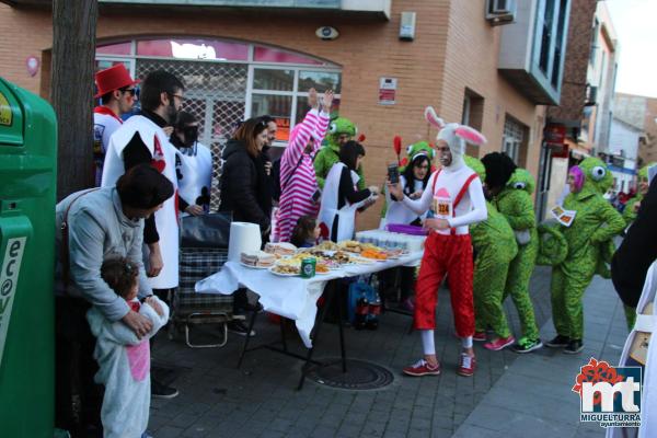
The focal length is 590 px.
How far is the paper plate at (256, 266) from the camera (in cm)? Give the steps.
Opposite edges: (239, 264), (270, 267)
Physical span ≈ 23.3 cm
Span in pixels = √((270 − 239)² + (267 − 264)²) = 31 px
Distance from the camera = focal length × physical span / span in pixels = 590 × 23.3 / 31 = 443.5 cm
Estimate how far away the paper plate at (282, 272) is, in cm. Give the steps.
Opposite edges: (268, 269), (299, 273)
Physical span ≈ 21.8 cm
Span in pixels = √((299 − 268)² + (273 − 269)²) = 31 px
Distance from the camera = focal length × physical span / span in pixels = 590 × 21.8 / 31 = 414.9 cm
